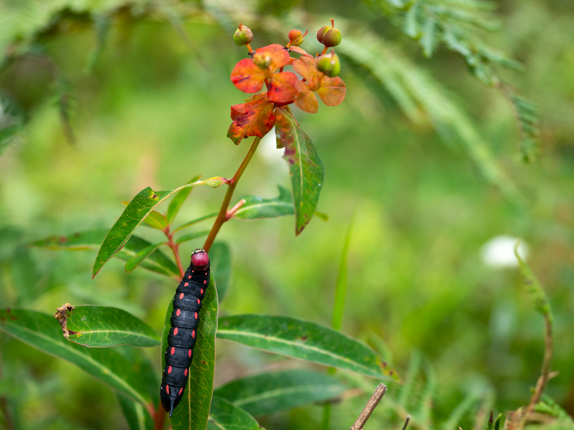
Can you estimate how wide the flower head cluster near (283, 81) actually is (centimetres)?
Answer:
Approx. 4.6 centimetres
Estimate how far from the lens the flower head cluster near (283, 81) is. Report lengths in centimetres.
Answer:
Approx. 18.1 centimetres
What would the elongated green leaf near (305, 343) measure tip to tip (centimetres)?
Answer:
Approx. 8.1 centimetres
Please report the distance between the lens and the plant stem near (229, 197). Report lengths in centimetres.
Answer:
Approx. 19.9 centimetres
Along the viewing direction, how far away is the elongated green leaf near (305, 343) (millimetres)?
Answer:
Approx. 226 millimetres
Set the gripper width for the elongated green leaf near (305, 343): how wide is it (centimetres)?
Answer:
Approx. 1.6 centimetres
